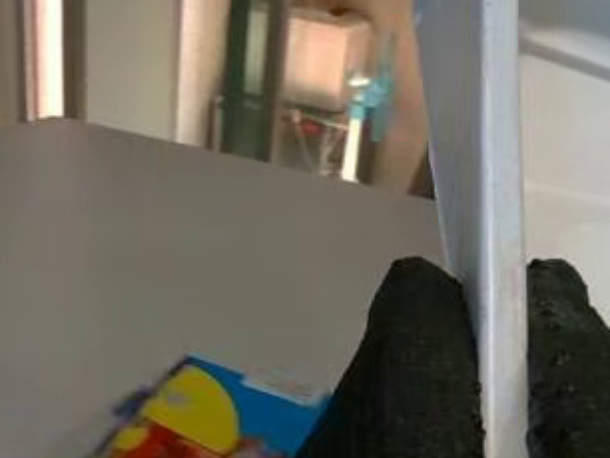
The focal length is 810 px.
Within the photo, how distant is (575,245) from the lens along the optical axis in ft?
0.421

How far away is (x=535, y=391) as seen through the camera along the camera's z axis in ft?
0.224

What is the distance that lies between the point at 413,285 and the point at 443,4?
52mm

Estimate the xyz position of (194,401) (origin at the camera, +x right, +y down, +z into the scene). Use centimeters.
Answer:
(-4.0, 6.3, 30.6)

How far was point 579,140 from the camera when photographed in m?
0.139

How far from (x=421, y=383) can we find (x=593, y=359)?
0.015 meters

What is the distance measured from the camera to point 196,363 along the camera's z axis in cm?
33.0

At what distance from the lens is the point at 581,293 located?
0.254 ft

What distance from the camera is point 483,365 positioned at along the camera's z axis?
0.071 meters

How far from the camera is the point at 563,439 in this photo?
61 mm

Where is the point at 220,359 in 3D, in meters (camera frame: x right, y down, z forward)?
(-0.040, 0.062, 0.397)

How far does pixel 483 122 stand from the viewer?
0.086 m

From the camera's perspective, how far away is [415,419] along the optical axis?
0.062m

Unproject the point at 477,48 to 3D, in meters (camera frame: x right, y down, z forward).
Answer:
(0.020, -0.021, 0.093)
